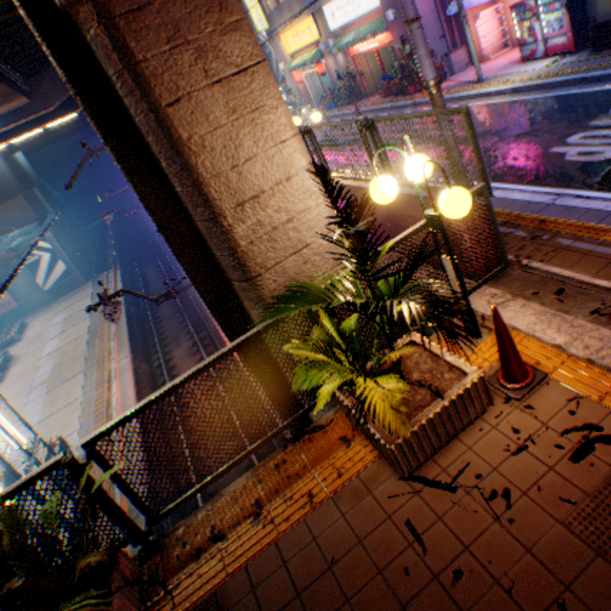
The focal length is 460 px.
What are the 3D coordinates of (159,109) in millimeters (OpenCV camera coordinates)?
(-1373, -1877, 4275)

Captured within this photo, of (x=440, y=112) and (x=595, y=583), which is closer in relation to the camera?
(x=595, y=583)

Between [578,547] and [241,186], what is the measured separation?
4115 mm

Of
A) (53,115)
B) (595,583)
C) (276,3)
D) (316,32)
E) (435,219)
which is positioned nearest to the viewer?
(595,583)

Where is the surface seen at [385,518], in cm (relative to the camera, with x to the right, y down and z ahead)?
(65, 166, 377)

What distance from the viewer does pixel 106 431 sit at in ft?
14.1

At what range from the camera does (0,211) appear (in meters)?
39.4

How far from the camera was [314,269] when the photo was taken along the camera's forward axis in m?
5.40

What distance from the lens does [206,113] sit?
443 cm

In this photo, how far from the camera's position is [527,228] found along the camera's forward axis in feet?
21.7

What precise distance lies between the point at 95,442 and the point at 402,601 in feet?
9.23

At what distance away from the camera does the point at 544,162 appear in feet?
28.6

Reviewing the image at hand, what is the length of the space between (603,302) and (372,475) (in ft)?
9.74

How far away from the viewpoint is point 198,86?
14.2 ft

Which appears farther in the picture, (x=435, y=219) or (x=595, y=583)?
(x=435, y=219)

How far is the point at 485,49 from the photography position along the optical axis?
19.5 meters

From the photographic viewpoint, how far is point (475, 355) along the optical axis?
15.5 ft

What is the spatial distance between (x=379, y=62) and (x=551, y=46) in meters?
10.1

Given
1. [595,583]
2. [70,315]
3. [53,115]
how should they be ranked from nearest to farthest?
[595,583]
[53,115]
[70,315]

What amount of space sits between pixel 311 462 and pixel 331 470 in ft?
0.88

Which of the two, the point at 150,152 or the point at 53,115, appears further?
the point at 53,115

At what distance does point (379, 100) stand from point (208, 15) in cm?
2093

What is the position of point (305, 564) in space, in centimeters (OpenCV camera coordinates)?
(2, 198, 379)
